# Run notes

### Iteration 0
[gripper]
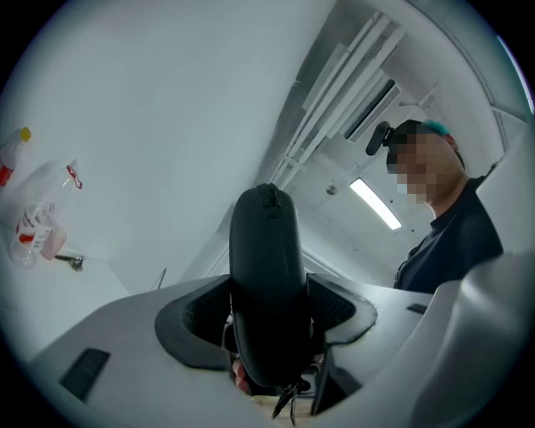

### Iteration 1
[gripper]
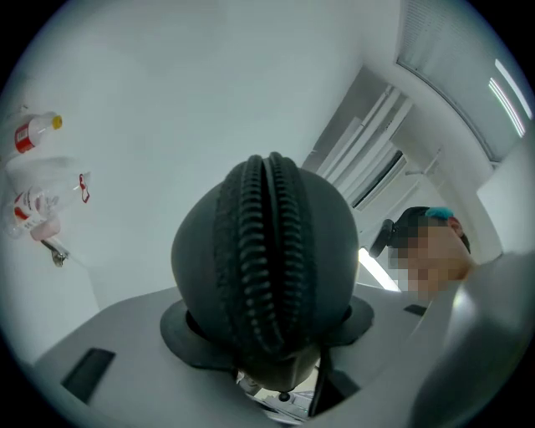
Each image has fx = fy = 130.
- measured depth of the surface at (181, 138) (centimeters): 35
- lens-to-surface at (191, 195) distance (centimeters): 58
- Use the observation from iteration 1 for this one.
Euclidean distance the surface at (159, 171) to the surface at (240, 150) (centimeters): 39
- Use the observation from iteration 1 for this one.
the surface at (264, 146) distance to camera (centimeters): 73
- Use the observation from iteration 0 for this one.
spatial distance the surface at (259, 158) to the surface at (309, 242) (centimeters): 193
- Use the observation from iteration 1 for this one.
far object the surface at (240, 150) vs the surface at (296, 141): surface at (296, 141)
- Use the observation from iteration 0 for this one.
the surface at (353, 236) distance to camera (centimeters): 301
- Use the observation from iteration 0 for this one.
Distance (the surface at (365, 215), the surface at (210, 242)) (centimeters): 324
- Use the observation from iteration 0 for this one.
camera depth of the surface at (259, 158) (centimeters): 179
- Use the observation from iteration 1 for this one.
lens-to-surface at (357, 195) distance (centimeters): 142
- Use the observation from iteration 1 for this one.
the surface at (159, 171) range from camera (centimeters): 37
